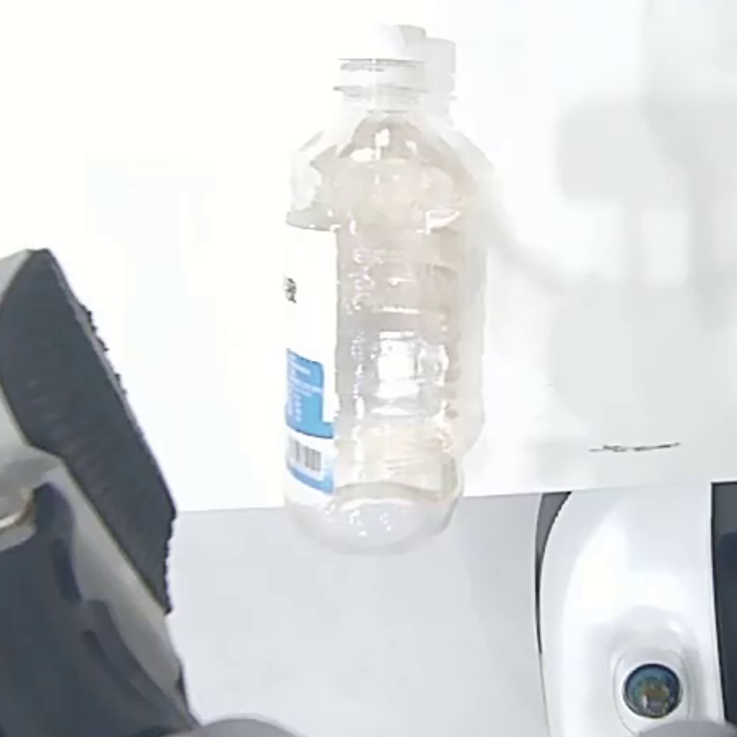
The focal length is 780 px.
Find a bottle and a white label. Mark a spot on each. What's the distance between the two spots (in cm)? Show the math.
Bottle: pixel (381, 231), depth ~ 26.9 cm
White label: pixel (309, 249), depth ~ 25.7 cm
Gap in the image plane ~ 2.3 cm
Depth gap = 26.9 - 25.7 = 1.2 cm
Total distance = sqrt(gap in the image plane**2 + depth gap**2) = sqrt(2.3**2 + 1.2**2) = 2.6 cm
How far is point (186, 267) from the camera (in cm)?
31.5
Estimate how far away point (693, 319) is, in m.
0.306
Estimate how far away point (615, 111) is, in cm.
29.2
